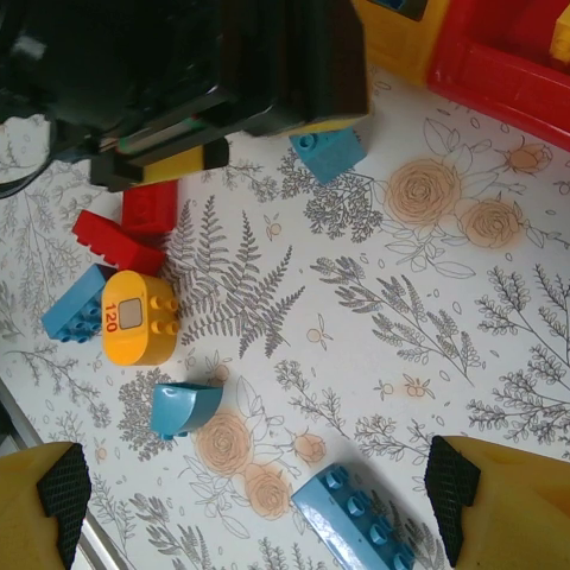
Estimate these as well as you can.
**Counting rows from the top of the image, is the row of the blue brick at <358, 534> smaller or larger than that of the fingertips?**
larger

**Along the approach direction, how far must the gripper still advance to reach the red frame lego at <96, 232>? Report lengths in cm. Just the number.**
24.4

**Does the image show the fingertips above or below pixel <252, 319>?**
below

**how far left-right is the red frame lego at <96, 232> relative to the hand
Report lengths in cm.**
10.9 to the left

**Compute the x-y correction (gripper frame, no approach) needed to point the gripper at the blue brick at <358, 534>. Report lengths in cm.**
5.1 to the right, then 13.2 down

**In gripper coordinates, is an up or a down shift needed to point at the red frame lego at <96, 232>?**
down

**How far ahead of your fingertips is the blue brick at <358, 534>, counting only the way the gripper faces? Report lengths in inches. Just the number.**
3.2

